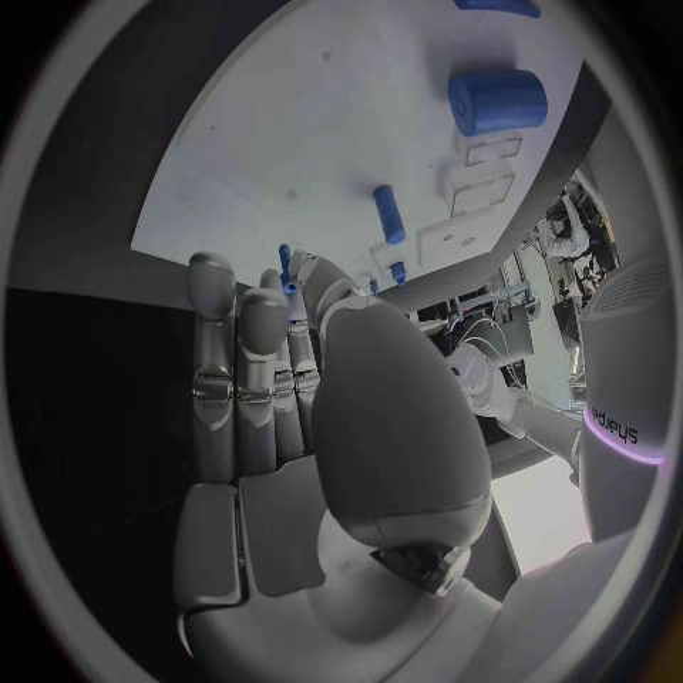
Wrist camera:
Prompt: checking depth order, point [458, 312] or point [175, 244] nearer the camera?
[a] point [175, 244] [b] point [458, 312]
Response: [a] point [175, 244]

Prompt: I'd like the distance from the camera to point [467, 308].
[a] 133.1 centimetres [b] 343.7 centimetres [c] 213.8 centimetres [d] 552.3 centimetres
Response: [a] 133.1 centimetres

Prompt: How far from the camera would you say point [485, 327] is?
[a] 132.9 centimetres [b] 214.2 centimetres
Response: [a] 132.9 centimetres

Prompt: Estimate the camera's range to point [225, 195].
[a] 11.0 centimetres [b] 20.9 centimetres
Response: [a] 11.0 centimetres

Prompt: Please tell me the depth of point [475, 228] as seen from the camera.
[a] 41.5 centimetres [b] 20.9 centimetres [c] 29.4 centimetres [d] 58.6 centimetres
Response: [b] 20.9 centimetres

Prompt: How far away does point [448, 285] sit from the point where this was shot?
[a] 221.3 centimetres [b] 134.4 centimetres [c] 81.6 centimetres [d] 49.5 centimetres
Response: [d] 49.5 centimetres

